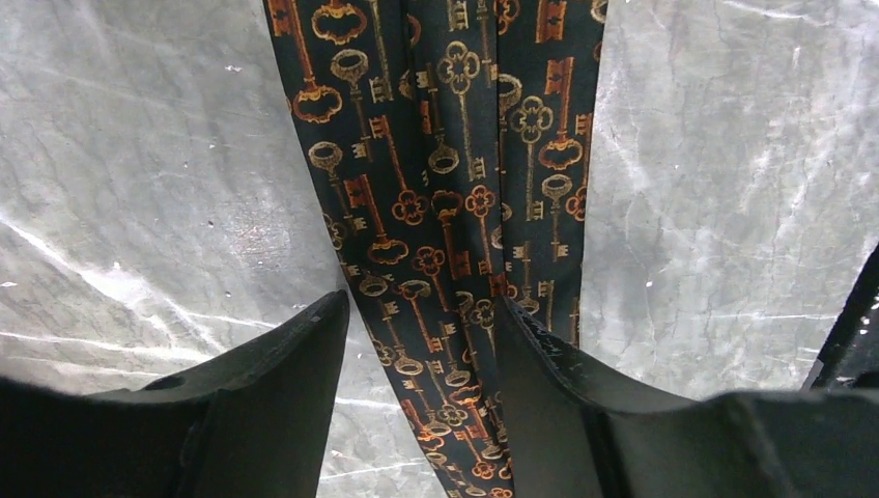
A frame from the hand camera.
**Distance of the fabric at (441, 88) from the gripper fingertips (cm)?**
Distance is 6.9 cm.

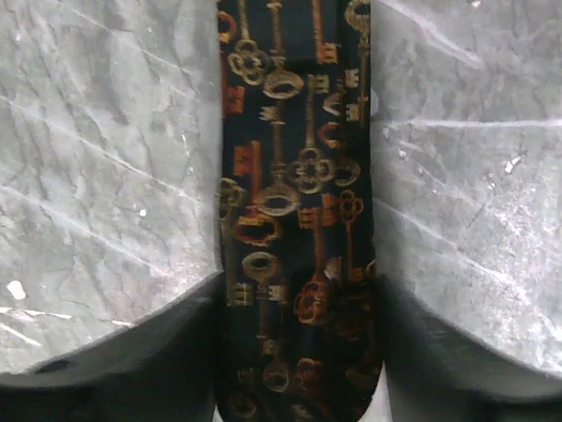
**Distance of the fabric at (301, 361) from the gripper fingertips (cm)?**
Distance is 3.1 cm.

